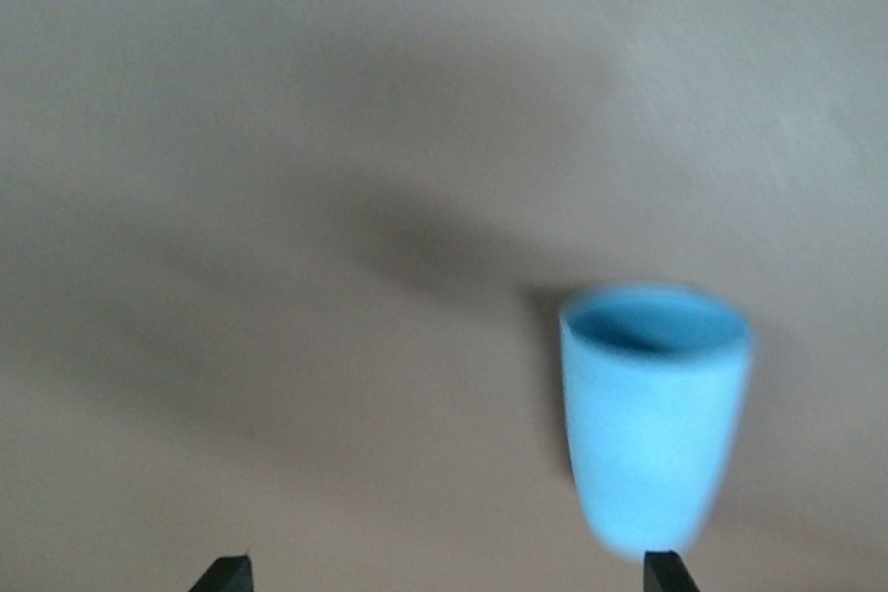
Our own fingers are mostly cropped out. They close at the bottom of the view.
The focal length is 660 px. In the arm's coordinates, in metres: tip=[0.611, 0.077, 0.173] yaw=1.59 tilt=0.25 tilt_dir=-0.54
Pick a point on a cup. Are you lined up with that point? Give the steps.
Cup: at (652, 414)
Going straight down, the gripper lands at: (514, 333)
Error right in the image: about 0.064 m
Error up in the image: about -0.023 m
Image right, in the arm's axes = (cos(yaw), sin(yaw)) = (cos(1.59), sin(1.59)) = (-0.019, 1.000)
Image up, in the arm's axes = (-sin(yaw), cos(yaw)) = (-1.000, -0.019)
Move = error right * image right + error up * image up = 0.064 * (-0.019, 1.000) + (-0.023) * (-1.000, -0.019) = (0.022, 0.064) m
New position = tip + move = (0.611, 0.077) + (0.022, 0.064) = (0.633, 0.141) m
Distance to move = sqrt(0.022^2 + 0.064^2) = 0.068 m
Lined up (within 0.02 m)? 0.068 >= 0.02, so no
